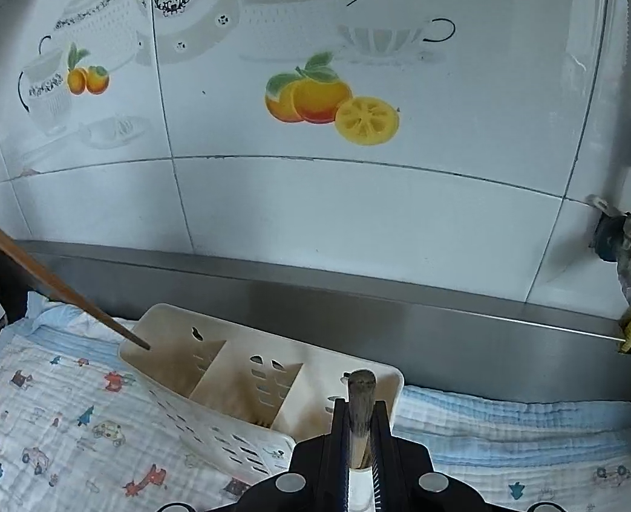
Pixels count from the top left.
By my estimate, the white cartoon-print cloth located at column 72, row 451 is 0.30 m from the camera.
In camera coordinates, the surface at column 60, row 168 has a depth of 0.36 m.
The distance between the lens and the surface at column 137, row 431 is 0.33 m.
The cream plastic utensil holder located at column 234, row 384 and the white cartoon-print cloth located at column 72, row 451 are 0.24 m apart.
Of the cream plastic utensil holder located at column 234, row 384 and the surface at column 150, row 289, the one with the larger depth is the surface at column 150, row 289.
The distance from the surface at column 603, row 257 to the surface at column 137, row 431 is 0.47 m.
